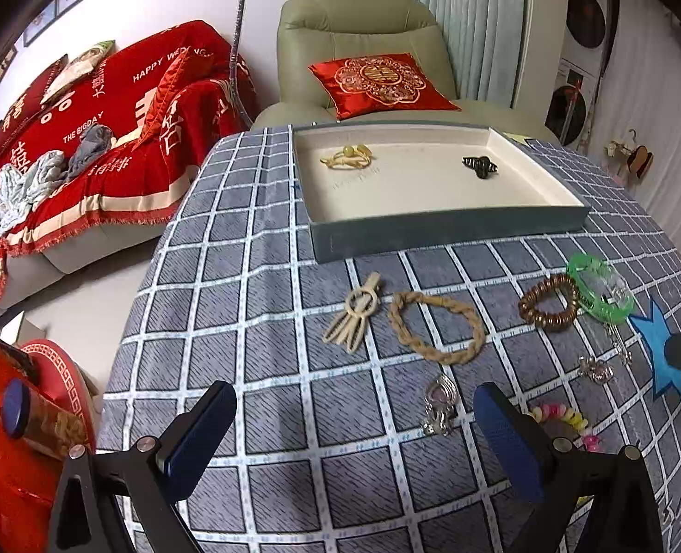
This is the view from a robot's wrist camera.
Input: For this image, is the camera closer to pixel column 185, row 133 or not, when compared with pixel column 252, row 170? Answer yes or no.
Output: No
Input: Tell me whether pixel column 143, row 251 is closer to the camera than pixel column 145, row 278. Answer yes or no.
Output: No
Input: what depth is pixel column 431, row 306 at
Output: 17.4 cm
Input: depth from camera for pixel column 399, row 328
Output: 16.0 cm
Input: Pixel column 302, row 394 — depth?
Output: 14.1 cm
